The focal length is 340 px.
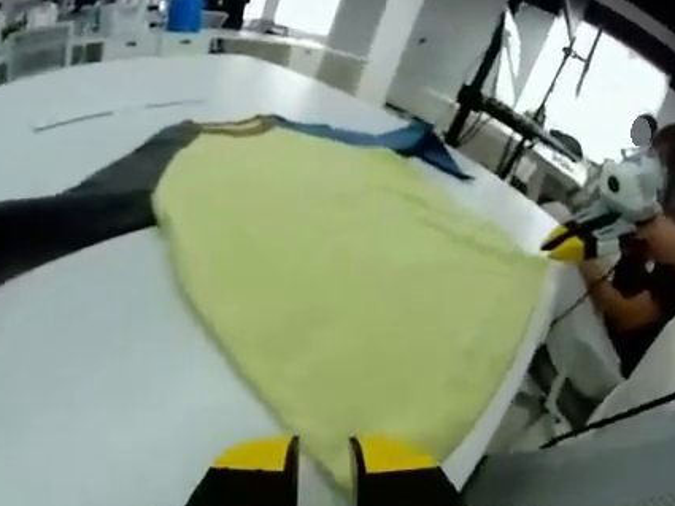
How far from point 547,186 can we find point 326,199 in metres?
2.036

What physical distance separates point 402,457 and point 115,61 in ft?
3.571

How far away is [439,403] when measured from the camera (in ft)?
0.562

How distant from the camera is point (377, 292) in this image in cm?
23.0

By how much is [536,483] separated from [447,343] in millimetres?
116

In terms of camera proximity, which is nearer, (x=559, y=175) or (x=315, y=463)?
(x=315, y=463)

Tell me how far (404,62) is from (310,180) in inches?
193.31

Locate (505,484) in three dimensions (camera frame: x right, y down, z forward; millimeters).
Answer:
(118, 151, 167)

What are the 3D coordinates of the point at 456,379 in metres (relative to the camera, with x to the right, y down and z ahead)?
(0.075, 0.076, 0.189)

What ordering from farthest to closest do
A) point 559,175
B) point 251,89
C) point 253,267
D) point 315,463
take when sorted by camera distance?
point 559,175, point 251,89, point 253,267, point 315,463

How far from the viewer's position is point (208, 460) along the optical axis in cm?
11.6

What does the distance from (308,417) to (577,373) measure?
0.869 m

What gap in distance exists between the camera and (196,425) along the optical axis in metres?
0.126

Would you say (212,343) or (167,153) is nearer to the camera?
(212,343)

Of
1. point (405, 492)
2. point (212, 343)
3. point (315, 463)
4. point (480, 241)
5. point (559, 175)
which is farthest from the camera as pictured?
point (559, 175)

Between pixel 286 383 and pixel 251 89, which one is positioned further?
pixel 251 89

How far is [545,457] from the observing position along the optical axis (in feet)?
0.545

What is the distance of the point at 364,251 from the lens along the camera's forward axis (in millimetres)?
264

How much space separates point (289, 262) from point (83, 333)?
0.140 m

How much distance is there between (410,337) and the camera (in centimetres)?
20.6

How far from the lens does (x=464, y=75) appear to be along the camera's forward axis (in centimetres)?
385.0

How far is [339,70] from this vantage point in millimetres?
3762

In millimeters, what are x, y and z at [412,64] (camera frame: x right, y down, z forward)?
(1074, -2742, 4236)
